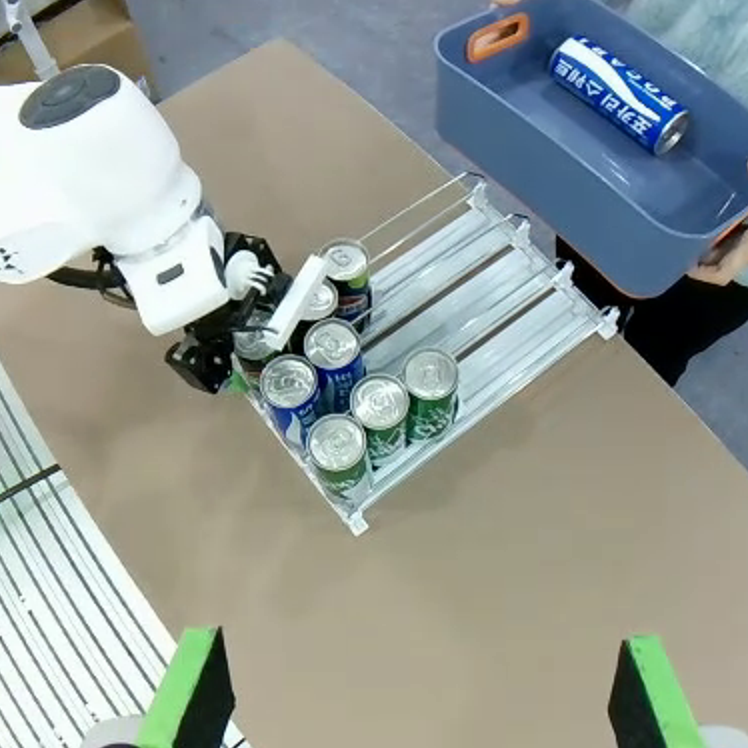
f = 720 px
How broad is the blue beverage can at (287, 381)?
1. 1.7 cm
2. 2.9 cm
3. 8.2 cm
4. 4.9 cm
4. 4.9 cm
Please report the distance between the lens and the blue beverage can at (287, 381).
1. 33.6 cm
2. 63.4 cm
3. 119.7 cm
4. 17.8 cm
2. 63.4 cm
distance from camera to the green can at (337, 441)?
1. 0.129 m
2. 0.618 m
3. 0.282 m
2. 0.618 m
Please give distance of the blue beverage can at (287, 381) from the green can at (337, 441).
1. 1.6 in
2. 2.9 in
2. 2.9 in
